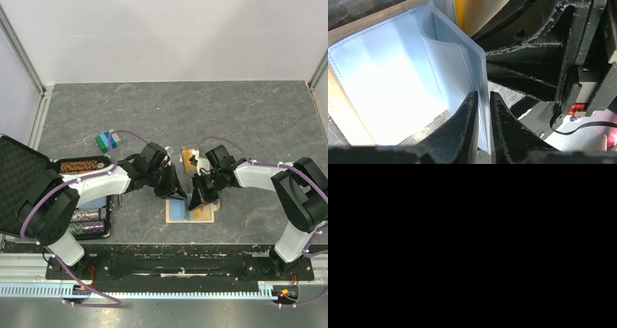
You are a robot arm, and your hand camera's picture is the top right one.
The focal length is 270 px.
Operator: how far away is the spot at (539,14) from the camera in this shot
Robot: Around 11.4 centimetres
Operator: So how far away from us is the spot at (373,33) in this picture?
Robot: Around 14.9 centimetres
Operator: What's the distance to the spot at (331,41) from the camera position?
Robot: Around 14.0 centimetres
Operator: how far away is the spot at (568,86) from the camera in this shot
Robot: Around 14.0 centimetres
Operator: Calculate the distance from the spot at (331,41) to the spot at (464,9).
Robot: Around 8.0 centimetres
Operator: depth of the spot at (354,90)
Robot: Around 16.4 centimetres
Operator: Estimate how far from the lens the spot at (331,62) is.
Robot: Around 14.5 centimetres
